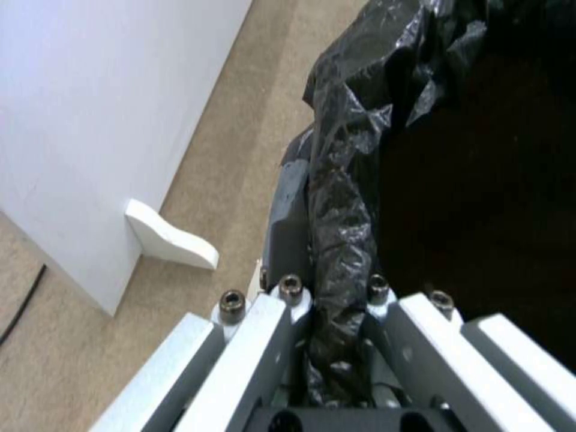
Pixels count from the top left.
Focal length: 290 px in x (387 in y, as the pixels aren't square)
Camera-to-carpet at [240, 138] range? Use mm. Reply in plain English.
It's roughly 689mm from the lens.
Tell me how far into the scene the low white partition at [89, 120] sits, measured from the camera. Use mm. Reply in plain English.
I'd say 378mm.
Kindly provide the distance between pixel [103, 77] and the carpet at [240, 138]. Use mm. Reply in plain English.
Around 328mm, point to point.
How far is pixel [98, 384] from me, looking through this camera? Use mm. Reply in plain English.
It's about 460mm away.
Of the two, pixel [87, 108] and pixel [58, 399], which one is farther back? Reply in plain English.
Farther: pixel [58, 399]
Can you tell if pixel [18, 392] is more than 1000mm away from the camera?
no
